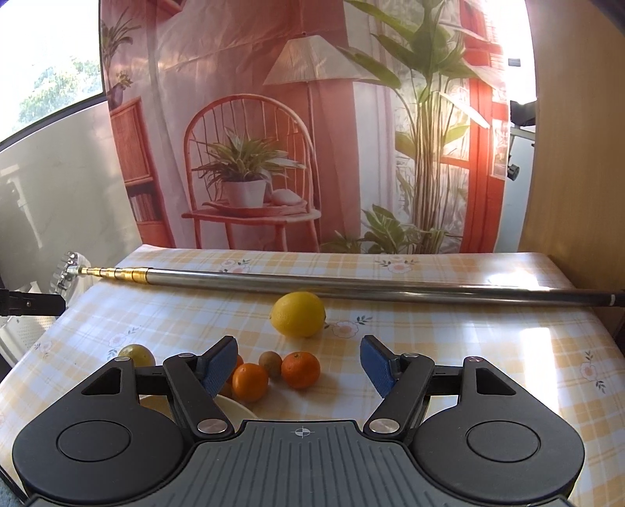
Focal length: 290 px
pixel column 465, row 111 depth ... 515 mm
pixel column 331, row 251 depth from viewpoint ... 837 mm
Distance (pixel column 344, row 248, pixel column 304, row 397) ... 601 mm
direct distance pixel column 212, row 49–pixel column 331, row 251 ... 676 mm
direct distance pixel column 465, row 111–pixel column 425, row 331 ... 536 mm
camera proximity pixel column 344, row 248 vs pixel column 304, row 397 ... pixel column 304, row 397
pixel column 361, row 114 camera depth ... 606 mm
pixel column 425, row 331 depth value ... 319 mm
